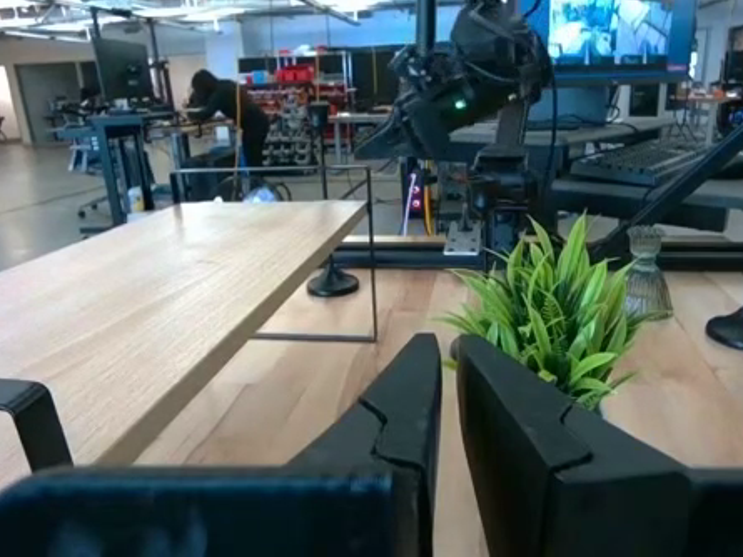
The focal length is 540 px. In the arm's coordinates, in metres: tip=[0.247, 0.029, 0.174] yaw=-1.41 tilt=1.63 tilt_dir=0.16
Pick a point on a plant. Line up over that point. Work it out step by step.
Plant: at (548, 316)
Where the gripper would land: below the picture
Gap right in the picture ≈ 0.066 m
Gap up in the picture ≈ 0.169 m
Picture right, in the arm's axes = (cos(yaw), sin(yaw)) = (cos(-1.41), sin(-1.41)) = (0.160, -0.987)
Picture up, in the arm's axes = (-sin(yaw), cos(yaw)) = (0.987, 0.160)
Move = gap right · picture right + gap up · picture up = 0.066 · (0.160, -0.987) + 0.169 · (0.987, 0.160) = (0.177, -0.038) m
New position = tip + move = (0.247, 0.029) + (0.177, -0.038) = (0.424, -0.009) m
Distance to move = √(0.177² + (-0.038)²) = 0.181 m
Already lined up (within 0.02 m)? 0.181 ≥ 0.02, so no
